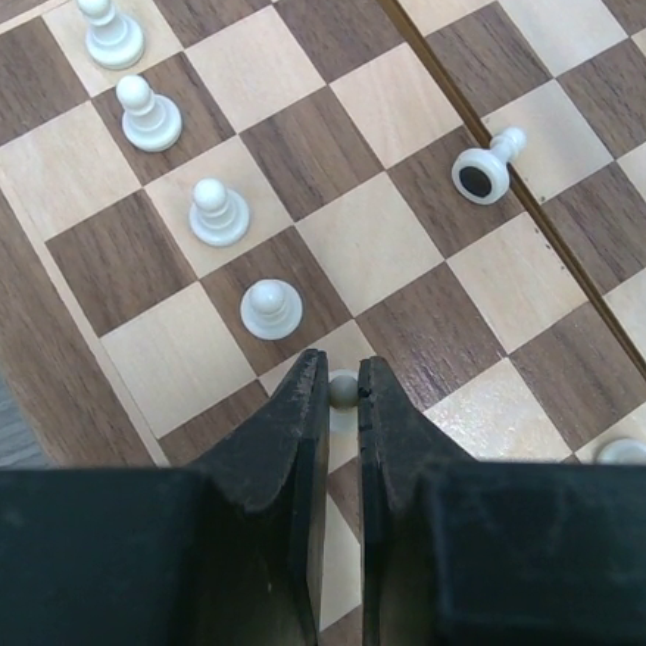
1. How wide does the hand have to open to take the little cream-white pawn @ (x=270, y=300) (mm)? No need to be exact.
15
2. Could you work out the distance between the little cream-white pawn @ (x=270, y=300) and the white pawn @ (x=153, y=116) (mm)? No need to be exact.
58
